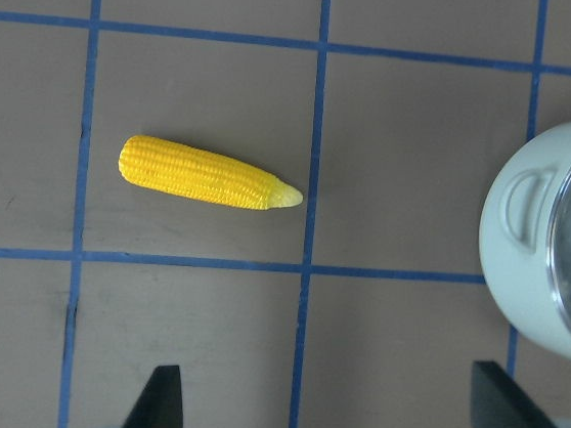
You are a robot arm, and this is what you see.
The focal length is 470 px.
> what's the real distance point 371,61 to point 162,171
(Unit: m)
0.250
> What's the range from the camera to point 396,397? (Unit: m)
0.525
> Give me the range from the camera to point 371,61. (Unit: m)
0.505
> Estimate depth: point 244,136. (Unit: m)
0.502
